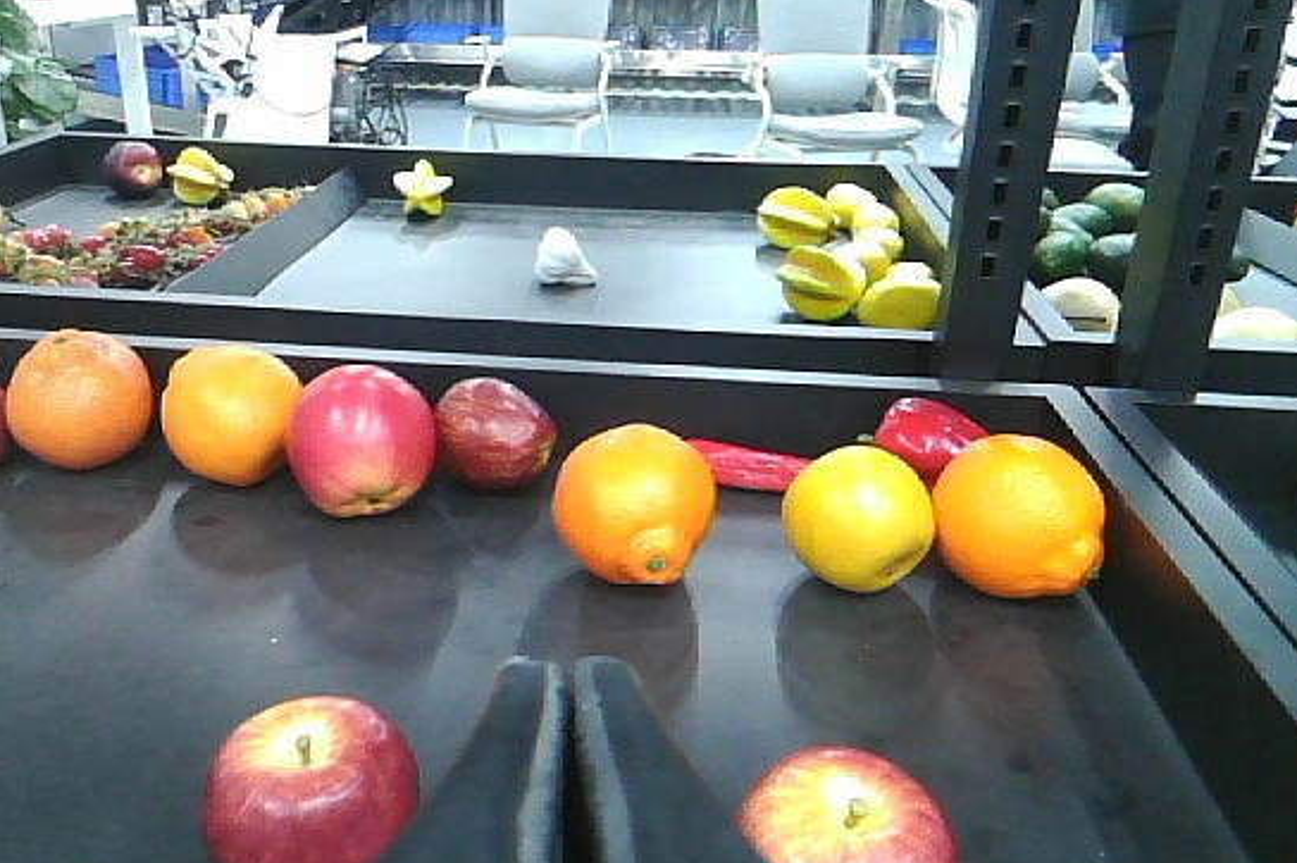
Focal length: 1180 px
Question: To keep the dark apple at column 313, row 790 in the shot while discarding one half, left or right, which half goes?
Answer: right

Question: If the orange fruit at column 635, row 492 and the dark apple at column 313, row 790 were accidentally swapped, on which side of the orange fruit at column 635, row 492 would the dark apple at column 313, row 790 then be, right or left?
Answer: right

Question: With the camera turned upside down around its lens axis, which side of the streaked apple at column 838, row 818 would the orange fruit at column 635, row 492 be on, left or right?
Answer: right

Question: Cutting a taut straight cable from the camera to each object, which object, the orange fruit at column 635, row 492 or the streaked apple at column 838, row 818, gets the shorter cable?
Answer: the streaked apple

Question: If a gradient fades the image to black at its bottom edge, which of the dark apple at column 313, row 790 or the orange fruit at column 635, row 492 would be dimmed more?
Answer: the dark apple

